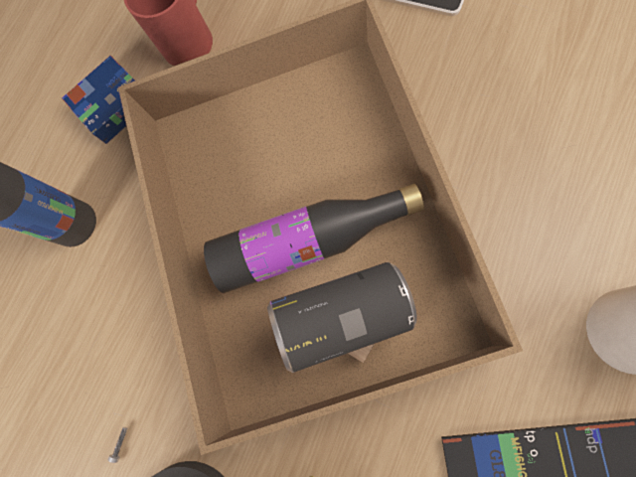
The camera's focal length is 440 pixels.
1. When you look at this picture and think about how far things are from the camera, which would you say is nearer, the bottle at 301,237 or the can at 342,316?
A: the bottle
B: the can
B: the can
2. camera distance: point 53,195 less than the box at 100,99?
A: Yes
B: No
A: Yes
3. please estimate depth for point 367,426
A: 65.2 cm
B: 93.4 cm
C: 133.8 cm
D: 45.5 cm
D: 45.5 cm
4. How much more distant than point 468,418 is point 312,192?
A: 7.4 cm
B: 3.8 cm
A: 7.4 cm
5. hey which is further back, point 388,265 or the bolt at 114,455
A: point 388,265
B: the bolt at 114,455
B: the bolt at 114,455
